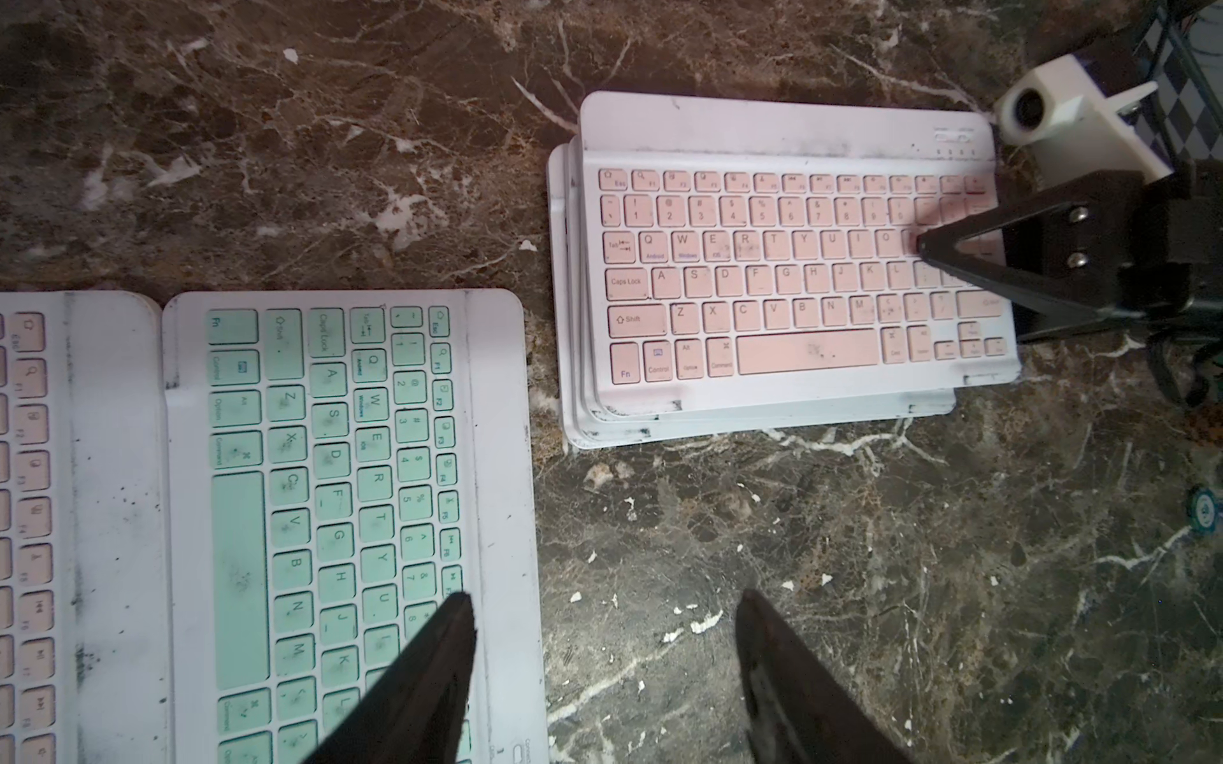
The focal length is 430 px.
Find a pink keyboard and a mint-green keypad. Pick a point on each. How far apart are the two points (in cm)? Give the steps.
Pink keyboard: at (766, 272), depth ≈ 22.8 cm
Mint-green keypad: at (286, 438), depth ≈ 19.0 cm
Offset in the image plane ≈ 24.0 cm
Depth offset = 22.8 - 19.0 = 3.8 cm
Distance = √(offset in the image plane² + depth offset²) = √(24.0² + 3.8²) = 24.3 cm
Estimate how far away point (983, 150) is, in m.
0.268
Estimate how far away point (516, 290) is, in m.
0.228
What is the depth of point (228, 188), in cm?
19.4
